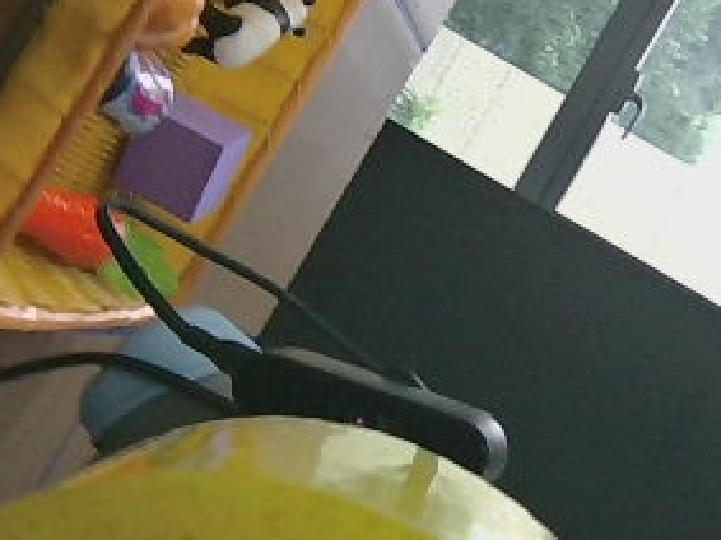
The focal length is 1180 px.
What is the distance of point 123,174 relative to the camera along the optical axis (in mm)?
822

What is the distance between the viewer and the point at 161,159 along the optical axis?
81.3 cm

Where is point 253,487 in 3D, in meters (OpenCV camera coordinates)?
(-0.011, 0.023, 0.128)

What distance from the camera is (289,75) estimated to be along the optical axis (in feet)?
2.925

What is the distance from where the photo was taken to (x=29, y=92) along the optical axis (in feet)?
2.167

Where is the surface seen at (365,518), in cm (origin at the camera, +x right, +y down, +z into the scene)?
(0.1, 2.6, 12.5)

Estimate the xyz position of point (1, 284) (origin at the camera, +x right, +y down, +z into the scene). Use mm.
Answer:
(-200, 7, 702)

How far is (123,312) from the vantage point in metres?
0.832

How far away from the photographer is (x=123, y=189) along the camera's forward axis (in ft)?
2.715

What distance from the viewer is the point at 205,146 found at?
2.649 feet

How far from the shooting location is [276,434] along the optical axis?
15.1 centimetres

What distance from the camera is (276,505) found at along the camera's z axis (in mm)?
127
